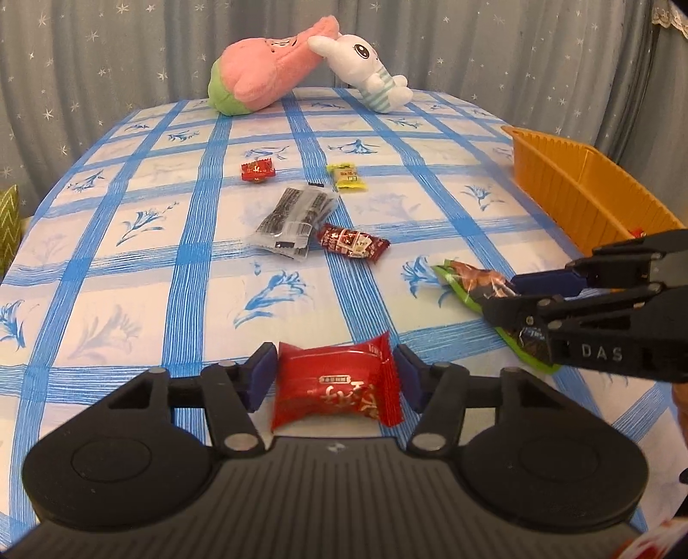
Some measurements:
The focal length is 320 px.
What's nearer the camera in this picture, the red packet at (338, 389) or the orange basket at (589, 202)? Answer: The red packet
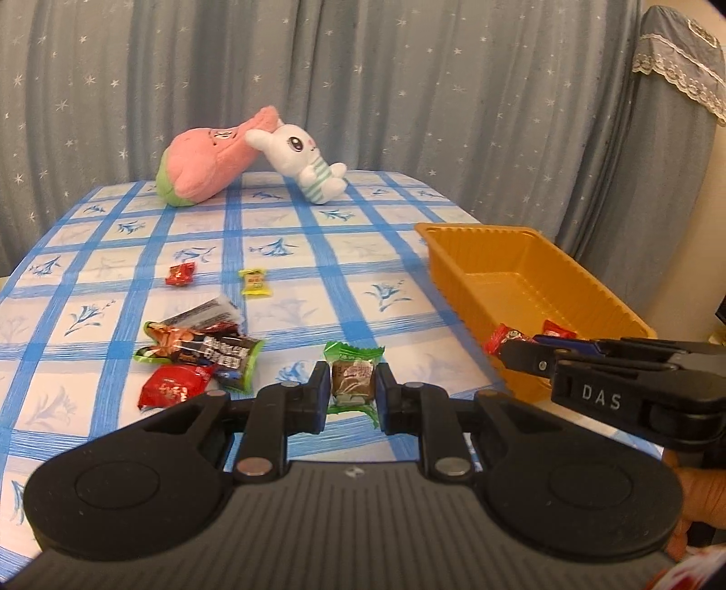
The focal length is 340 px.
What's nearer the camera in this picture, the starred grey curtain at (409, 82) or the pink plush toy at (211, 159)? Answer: The pink plush toy
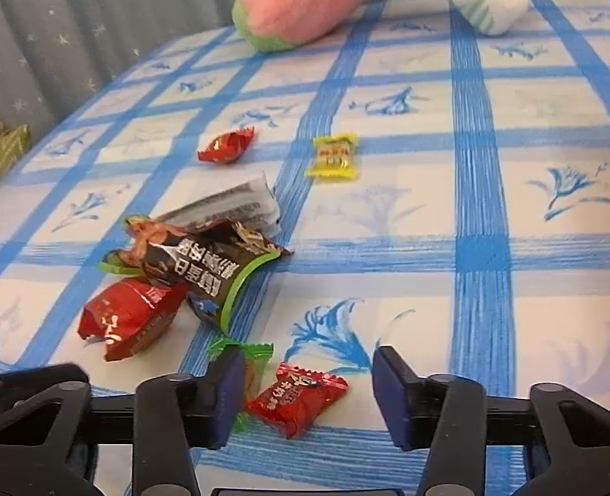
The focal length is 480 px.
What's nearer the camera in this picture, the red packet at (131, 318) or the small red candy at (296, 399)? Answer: The small red candy
